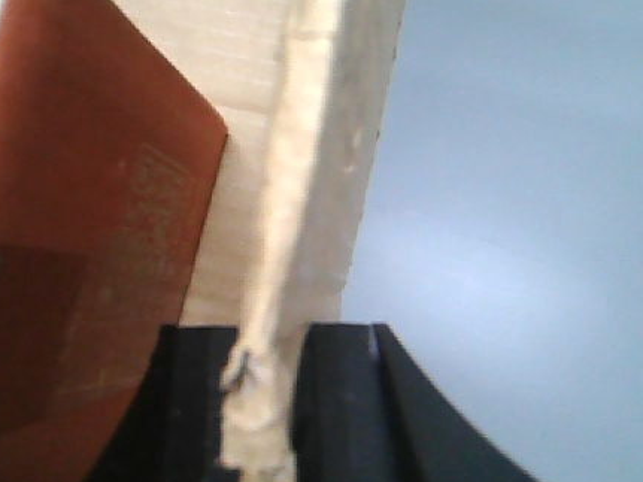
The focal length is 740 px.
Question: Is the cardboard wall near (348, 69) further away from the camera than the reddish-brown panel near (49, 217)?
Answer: No.

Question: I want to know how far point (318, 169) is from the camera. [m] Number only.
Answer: 0.11

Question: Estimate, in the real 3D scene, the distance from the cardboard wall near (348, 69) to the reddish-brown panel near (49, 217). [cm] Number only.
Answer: 7

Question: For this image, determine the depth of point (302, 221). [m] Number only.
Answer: 0.10

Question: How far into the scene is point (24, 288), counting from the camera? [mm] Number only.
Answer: 134

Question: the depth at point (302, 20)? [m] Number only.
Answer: 0.11

